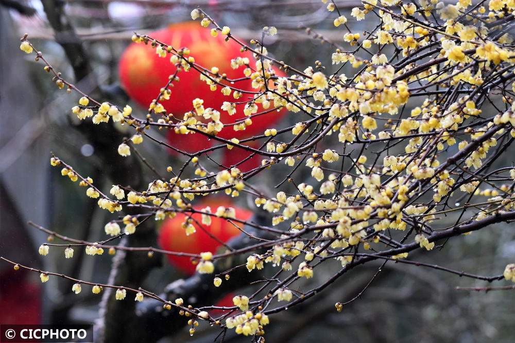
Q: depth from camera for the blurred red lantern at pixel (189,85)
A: Along the camera's viewing axis, the blurred red lantern at pixel (189,85) is 1.54 m out.
